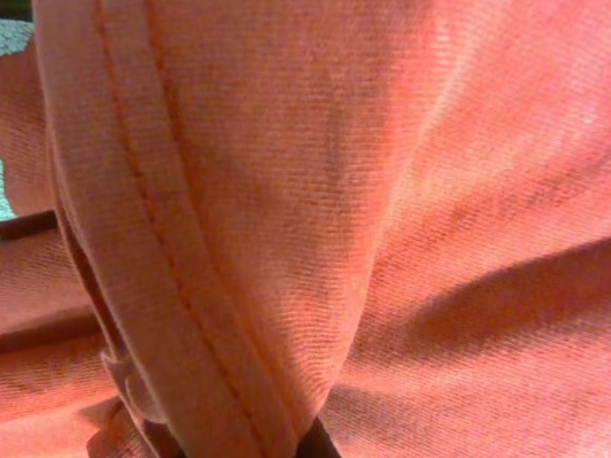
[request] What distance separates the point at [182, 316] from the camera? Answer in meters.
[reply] It's roughly 0.073 m from the lens.
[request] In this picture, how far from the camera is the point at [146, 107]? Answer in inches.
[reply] About 2.8 in.
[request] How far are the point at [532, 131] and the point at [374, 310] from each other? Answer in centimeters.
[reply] Around 5.1 cm.
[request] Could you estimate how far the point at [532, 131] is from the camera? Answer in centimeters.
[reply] The depth is 9.3 cm.
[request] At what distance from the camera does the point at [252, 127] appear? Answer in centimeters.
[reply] 7.4 cm or so.
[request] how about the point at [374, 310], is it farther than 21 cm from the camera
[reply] No
